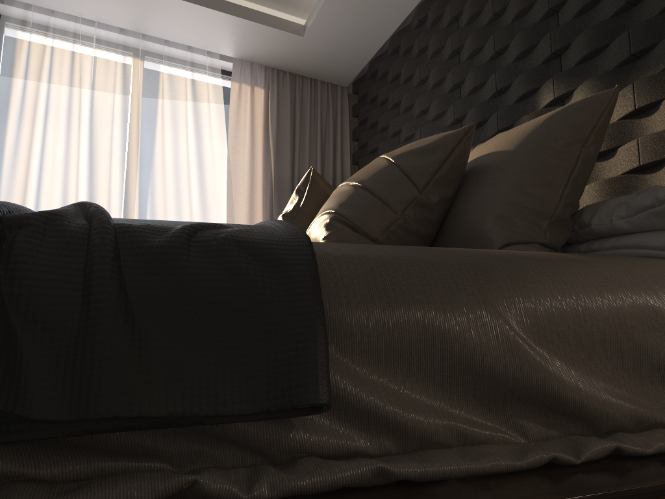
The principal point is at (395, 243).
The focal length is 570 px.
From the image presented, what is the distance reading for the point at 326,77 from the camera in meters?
4.59

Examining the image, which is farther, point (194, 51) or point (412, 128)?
point (194, 51)

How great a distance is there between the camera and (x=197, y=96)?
4078 mm

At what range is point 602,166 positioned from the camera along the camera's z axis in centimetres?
212

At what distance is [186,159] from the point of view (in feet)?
13.0

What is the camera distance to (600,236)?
1.50 meters

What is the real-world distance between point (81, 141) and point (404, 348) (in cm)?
363

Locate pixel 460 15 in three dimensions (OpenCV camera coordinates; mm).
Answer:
(361, -1263, 3168)

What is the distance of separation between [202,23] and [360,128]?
1348 mm

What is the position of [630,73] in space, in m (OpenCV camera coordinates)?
(0.83, -0.60, 2.02)

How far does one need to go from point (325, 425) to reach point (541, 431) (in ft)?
1.10

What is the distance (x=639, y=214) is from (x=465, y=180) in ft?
1.56

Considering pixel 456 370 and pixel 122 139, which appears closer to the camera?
pixel 456 370

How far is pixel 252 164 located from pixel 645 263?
11.6 feet

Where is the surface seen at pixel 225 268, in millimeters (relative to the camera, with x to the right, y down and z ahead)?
(-206, 29, 692)

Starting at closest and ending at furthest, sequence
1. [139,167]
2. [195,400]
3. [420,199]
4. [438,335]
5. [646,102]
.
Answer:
[195,400] < [438,335] < [420,199] < [646,102] < [139,167]

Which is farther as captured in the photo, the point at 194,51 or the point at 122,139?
the point at 194,51

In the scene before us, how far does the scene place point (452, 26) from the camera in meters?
3.24

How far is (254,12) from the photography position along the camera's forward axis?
3784 millimetres

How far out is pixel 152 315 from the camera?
632mm

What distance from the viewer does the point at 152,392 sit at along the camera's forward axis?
59cm

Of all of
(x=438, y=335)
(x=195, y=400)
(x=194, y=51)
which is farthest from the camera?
(x=194, y=51)

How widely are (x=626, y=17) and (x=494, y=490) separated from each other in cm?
191
